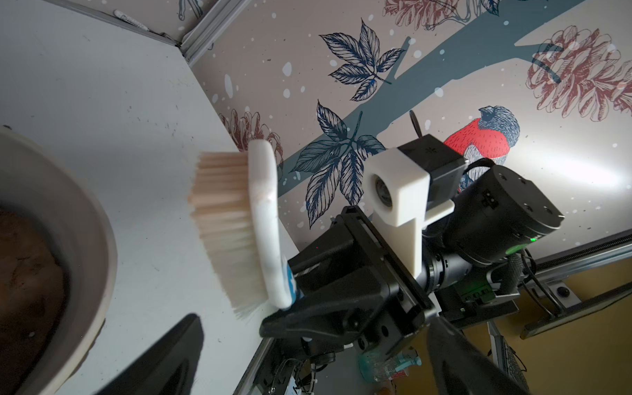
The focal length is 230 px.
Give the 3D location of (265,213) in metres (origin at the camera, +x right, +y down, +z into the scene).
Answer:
(-0.017, 0.005, 0.079)

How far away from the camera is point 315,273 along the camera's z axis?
194 mm

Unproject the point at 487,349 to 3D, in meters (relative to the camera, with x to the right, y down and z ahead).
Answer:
(0.443, 0.367, 0.608)

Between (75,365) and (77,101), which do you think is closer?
(75,365)

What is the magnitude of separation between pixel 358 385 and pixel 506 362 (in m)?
0.379

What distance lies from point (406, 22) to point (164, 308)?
29.59 inches

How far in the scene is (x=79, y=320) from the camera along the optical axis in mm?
173

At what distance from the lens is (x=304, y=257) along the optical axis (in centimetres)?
16.8

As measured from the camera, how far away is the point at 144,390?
6.5 cm

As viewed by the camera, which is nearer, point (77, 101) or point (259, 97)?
point (77, 101)

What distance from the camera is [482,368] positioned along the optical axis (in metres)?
0.069

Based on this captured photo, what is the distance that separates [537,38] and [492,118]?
16.9 cm

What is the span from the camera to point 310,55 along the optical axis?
2.124ft

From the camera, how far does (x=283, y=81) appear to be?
2.256 feet

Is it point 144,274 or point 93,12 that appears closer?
point 144,274

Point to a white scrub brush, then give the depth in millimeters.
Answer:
[262, 223], 81 millimeters

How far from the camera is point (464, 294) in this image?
9.40 inches

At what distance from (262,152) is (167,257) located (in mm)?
400
